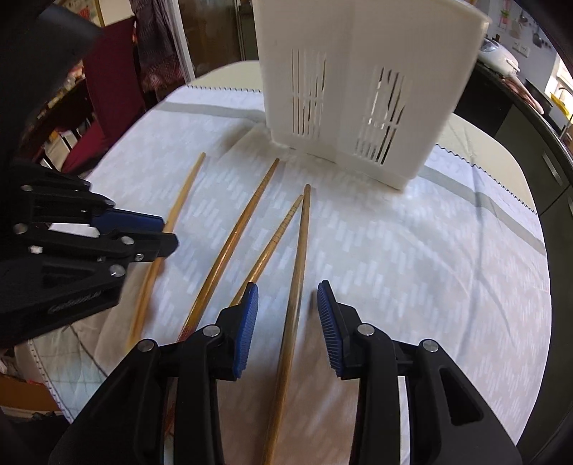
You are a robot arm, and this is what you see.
Question: So how far away from us is the surface at (311, 107) in this picture? (Unit: centimetres) Answer in JSON.
Answer: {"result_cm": 13.9}

Question: So how far away from us is the surface at (129, 155) in this picture? (Unit: centimetres) Answer in JSON.
Answer: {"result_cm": 20.4}

Question: So how far away from us is the surface at (211, 197) in this picture? (Unit: centimetres) Answer in JSON.
Answer: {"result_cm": 16.5}

Question: So how far away from us is the surface at (308, 149) in this picture? (Unit: centimetres) Answer in JSON.
Answer: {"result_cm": 17.8}

Question: So how far away from us is the surface at (432, 390) in this picture? (Unit: centimetres) Answer in JSON.
Answer: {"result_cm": 4.3}

Question: So how far away from us is the surface at (225, 176) in this picture? (Unit: centimetres) Answer in JSON.
Answer: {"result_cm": 17.4}

Question: How far back from the lens is the surface at (221, 98)? (Unit: centimetres) Answer in JSON.
Answer: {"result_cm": 24.6}

